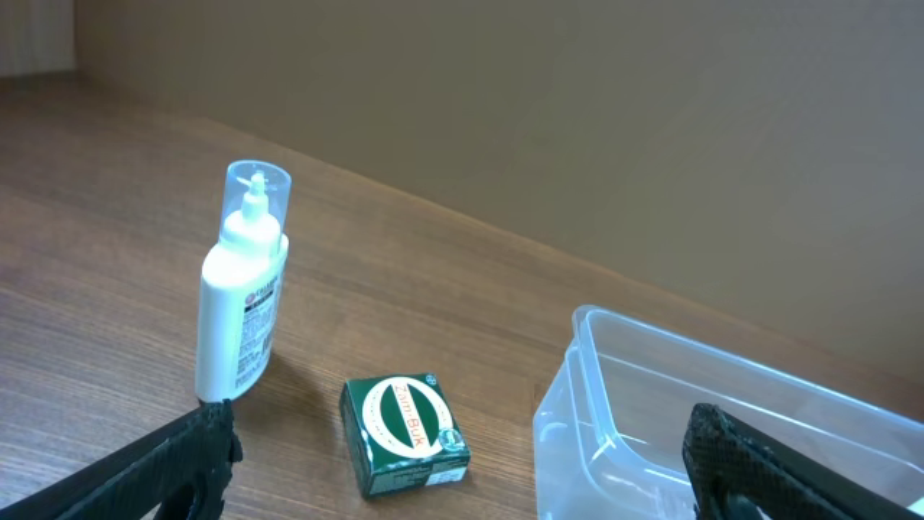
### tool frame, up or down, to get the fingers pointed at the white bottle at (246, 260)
Move the gripper down.

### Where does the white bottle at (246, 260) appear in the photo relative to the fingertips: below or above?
The white bottle at (246, 260) appears above the fingertips in the photo.

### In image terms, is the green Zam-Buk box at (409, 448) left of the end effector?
yes

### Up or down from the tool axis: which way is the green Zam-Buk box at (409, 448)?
Move the gripper down.

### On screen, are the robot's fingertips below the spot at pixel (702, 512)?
No.

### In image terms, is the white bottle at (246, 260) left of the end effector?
yes

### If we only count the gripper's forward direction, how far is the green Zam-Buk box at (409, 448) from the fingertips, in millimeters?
That'd be 116mm.

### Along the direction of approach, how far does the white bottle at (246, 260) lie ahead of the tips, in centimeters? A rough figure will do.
Estimated 14cm.

